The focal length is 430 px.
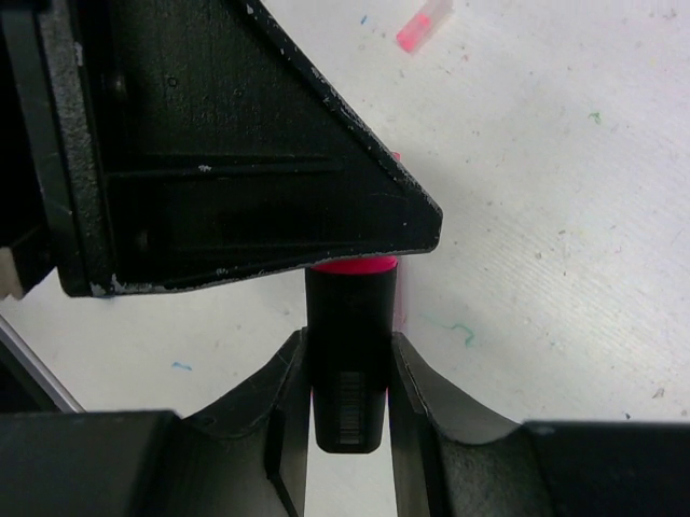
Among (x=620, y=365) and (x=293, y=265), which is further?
(x=620, y=365)

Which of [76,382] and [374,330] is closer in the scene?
[374,330]

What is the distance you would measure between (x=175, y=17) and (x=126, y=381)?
299mm

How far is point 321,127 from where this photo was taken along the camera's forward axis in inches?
3.72

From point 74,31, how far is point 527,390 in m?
0.255

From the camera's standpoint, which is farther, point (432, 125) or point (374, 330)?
point (432, 125)

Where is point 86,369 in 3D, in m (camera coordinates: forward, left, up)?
(0.319, 0.203, -0.080)

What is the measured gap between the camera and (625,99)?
0.240 metres

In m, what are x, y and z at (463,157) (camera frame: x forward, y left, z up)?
(0.260, -0.067, 0.066)

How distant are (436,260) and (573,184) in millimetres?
90

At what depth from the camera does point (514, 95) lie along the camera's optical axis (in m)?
0.255

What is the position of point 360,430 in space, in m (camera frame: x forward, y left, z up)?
(0.142, -0.002, -0.056)

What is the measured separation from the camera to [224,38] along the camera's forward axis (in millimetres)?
82

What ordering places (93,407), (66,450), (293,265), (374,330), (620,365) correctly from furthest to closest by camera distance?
(93,407), (620,365), (374,330), (293,265), (66,450)

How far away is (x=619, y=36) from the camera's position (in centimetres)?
24.2

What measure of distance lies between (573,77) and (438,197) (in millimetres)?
105

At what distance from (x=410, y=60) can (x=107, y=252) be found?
24.7 centimetres

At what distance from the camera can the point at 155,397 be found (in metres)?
0.304

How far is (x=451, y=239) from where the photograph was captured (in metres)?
0.259

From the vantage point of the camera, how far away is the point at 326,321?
13.1 cm

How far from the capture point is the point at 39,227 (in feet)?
0.242

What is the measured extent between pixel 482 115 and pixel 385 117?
2.38 inches

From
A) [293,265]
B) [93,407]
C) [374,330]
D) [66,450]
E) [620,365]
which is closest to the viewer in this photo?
[66,450]
